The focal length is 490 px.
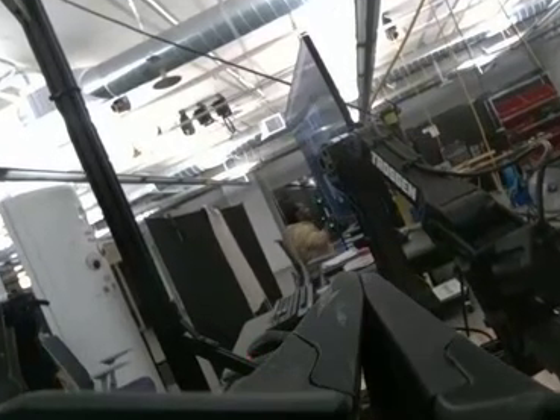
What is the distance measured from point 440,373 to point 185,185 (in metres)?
4.801

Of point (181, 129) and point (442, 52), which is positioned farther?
point (181, 129)

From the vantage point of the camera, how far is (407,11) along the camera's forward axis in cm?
429.9

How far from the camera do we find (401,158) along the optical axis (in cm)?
60.0

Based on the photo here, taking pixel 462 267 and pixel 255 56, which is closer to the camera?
pixel 462 267

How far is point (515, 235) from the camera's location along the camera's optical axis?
46.0 cm

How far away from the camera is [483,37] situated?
4254mm

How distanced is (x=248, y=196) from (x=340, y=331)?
15.341 ft

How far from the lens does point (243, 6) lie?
137.56 inches

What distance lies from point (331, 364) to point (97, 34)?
378.2cm

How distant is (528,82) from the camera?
164.39 inches

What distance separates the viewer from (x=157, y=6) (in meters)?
3.450

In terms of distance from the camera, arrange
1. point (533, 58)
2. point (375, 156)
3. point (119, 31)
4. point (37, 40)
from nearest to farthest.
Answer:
point (375, 156)
point (37, 40)
point (119, 31)
point (533, 58)

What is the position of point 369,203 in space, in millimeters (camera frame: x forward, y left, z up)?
(714, -131, 9)

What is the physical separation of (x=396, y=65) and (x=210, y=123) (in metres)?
1.798

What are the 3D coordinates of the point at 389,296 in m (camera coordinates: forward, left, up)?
(0.092, -0.021, -0.016)

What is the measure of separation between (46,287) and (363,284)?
3.844 meters

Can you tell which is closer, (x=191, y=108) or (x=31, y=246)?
(x=31, y=246)

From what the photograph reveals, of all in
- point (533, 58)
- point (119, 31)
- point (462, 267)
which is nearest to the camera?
point (462, 267)

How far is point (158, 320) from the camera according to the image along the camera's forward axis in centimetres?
78.7

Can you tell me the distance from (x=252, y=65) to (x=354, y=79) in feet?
3.175

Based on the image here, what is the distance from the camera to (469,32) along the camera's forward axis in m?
4.259

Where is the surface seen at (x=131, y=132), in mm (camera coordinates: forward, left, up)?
(4657, 1368, 718)
